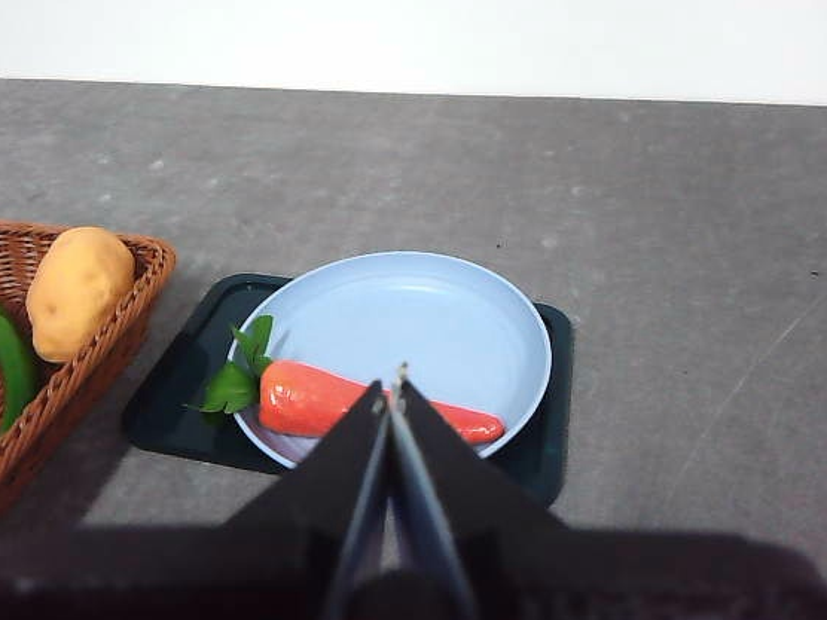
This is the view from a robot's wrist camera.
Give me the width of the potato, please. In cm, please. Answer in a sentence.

The real-world width of the potato is close to 5.6 cm.

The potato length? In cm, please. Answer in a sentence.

The estimate for the length of the potato is 8.3 cm.

